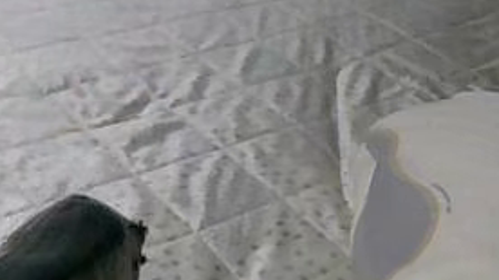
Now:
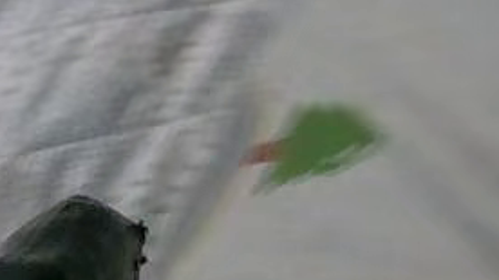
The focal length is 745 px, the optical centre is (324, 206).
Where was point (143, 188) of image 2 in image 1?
out of view
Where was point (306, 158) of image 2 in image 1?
out of view
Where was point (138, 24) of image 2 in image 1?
out of view
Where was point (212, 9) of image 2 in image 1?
out of view
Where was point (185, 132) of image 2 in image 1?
out of view
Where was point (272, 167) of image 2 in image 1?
out of view
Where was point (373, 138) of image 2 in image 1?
out of view
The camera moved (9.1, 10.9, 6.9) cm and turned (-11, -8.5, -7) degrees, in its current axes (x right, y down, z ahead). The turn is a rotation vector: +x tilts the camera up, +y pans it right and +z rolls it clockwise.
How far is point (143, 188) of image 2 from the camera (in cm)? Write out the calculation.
Match in image 1: out of view, so can't triangulate
Depth by eye ≈ 39.1 cm
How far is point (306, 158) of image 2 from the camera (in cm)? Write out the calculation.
Match in image 1: out of view, so can't triangulate
Depth by eye ≈ 24.8 cm
